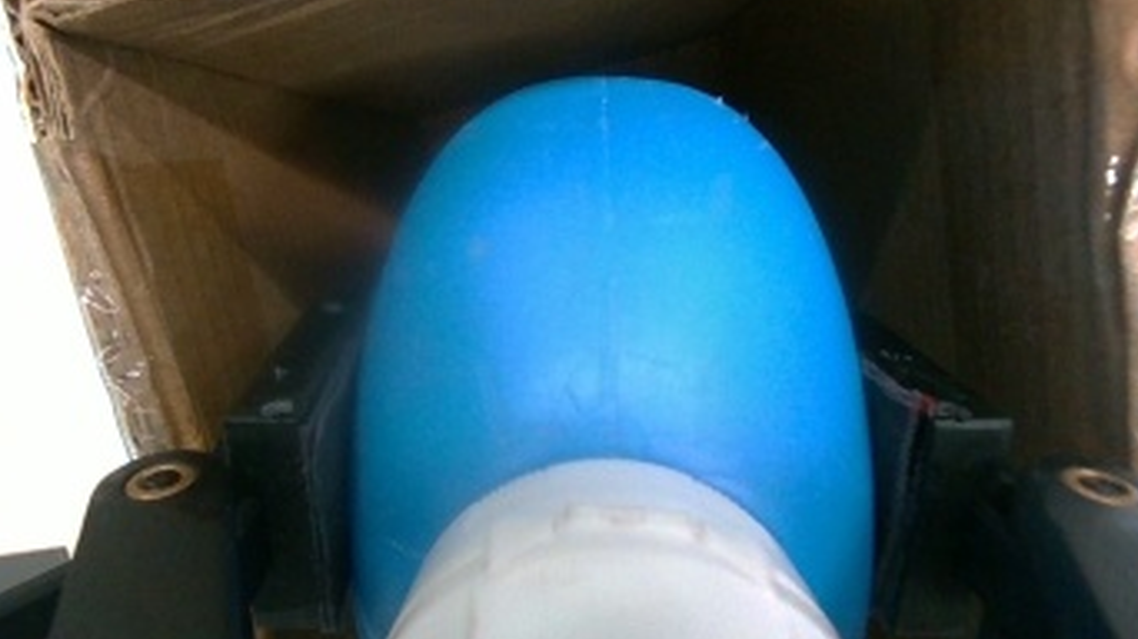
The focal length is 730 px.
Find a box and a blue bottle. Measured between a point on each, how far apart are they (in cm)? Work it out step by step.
Box: at (267, 34), depth ≈ 8.7 cm
Blue bottle: at (610, 311), depth ≈ 7.2 cm
Offset across the image ≈ 5.1 cm
Depth offset = 8.7 − 7.2 = 1.5 cm
Total distance = √(offset across the image² + depth offset²) = √(5.1² + 1.5²) = 5.3 cm
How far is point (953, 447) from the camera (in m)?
0.069
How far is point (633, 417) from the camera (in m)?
0.068
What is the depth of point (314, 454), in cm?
7.0
